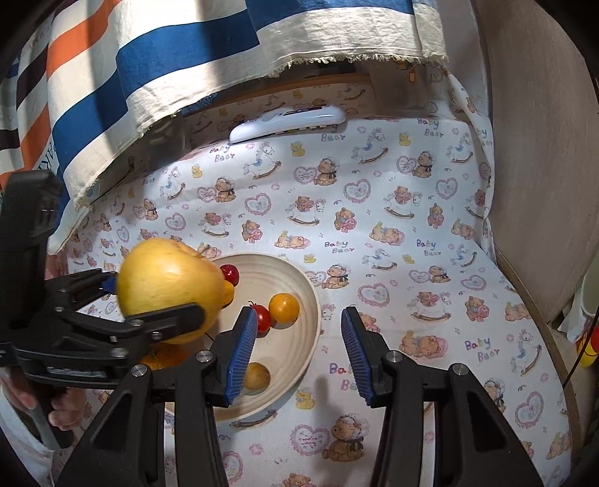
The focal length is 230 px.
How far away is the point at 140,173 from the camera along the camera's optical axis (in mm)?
315

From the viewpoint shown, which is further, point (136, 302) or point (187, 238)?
point (187, 238)

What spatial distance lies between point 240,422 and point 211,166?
27.6 centimetres

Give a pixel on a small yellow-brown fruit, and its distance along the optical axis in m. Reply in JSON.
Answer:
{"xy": [257, 377], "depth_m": 0.150}

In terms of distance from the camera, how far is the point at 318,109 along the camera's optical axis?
215 mm

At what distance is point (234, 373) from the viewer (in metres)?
0.071

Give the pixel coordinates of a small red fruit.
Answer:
(229, 272)

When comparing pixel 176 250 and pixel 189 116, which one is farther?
pixel 189 116

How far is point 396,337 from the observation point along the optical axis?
183 mm

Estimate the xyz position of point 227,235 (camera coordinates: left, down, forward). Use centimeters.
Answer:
(10.7, -2.5, 32.7)

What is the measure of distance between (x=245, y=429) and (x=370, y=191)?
0.293 meters

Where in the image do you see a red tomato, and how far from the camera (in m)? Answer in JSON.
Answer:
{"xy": [263, 317], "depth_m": 0.196}

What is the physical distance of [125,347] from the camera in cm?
7.7

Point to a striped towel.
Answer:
(150, 75)

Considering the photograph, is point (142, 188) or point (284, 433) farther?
point (142, 188)

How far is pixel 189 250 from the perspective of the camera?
0.507ft

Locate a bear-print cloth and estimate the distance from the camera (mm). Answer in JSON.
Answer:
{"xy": [374, 225], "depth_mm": 299}

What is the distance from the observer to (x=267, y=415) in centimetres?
14.5

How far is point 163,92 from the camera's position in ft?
0.527

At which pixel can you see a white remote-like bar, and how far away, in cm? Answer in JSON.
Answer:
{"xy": [288, 122], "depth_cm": 22.5}

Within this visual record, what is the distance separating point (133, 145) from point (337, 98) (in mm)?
409

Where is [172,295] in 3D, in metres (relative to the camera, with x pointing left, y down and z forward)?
(0.079, 0.027, 0.126)

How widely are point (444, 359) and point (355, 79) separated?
0.402 metres
